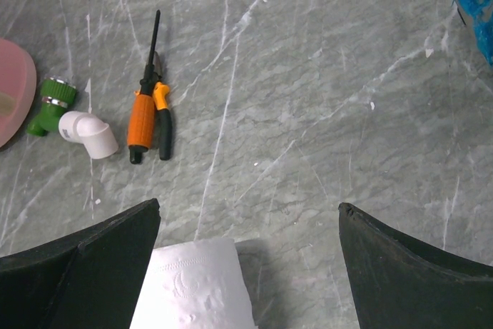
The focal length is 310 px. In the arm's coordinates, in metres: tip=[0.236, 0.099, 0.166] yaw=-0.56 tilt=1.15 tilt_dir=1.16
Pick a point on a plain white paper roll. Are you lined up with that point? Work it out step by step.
Plain white paper roll: at (195, 308)
Where the gripper would land if lowered vertically: (306, 229)
Offset right in the image ≈ -0.060 m
Offset up in the image ≈ -0.058 m
Image right, in the arm's axes = (cos(yaw), sin(yaw)) = (cos(-0.56), sin(-0.56)) = (0.847, -0.531)
Image up, in the arm's axes = (-sin(yaw), cos(yaw)) = (0.531, 0.847)
Move = offset right × image right + offset up × image up = -0.060 × (0.847, -0.531) + (-0.058) × (0.531, 0.847) = (-0.082, -0.017) m
New position = tip + move = (0.236, 0.099) + (-0.082, -0.017) = (0.154, 0.082) m
Length of the move = √((-0.082)² + (-0.017)²) = 0.084 m
Lined up (within 0.02 m)? 0.084 ≥ 0.02, so no
